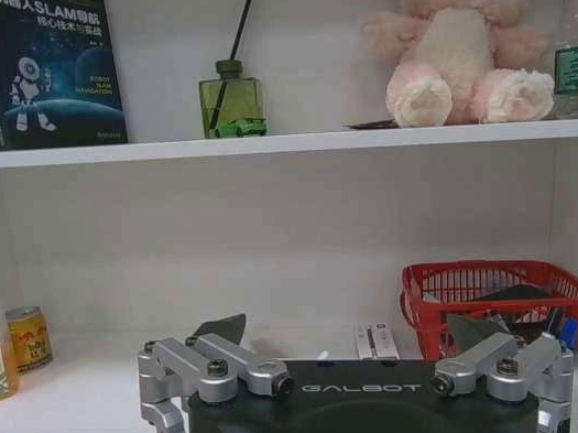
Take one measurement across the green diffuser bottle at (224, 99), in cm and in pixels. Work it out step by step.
Actual span ~ 8.8 cm
Edges: (202, 102), (261, 95)
Span in pixels = sqrt((261 - 202)**2 + (102 - 95)**2) = 59 px
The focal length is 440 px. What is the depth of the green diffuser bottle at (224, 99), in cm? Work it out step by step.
Depth = focal length * actual span / span in pixels = 440 * 8.8 / 59 = 65.6 cm
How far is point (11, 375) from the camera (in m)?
0.59
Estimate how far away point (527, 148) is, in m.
0.67
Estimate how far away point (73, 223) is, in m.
0.73
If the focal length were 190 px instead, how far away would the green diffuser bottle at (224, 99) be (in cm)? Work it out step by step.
Depth = focal length * actual span / span in pixels = 190 * 8.8 / 59 = 28.3 cm
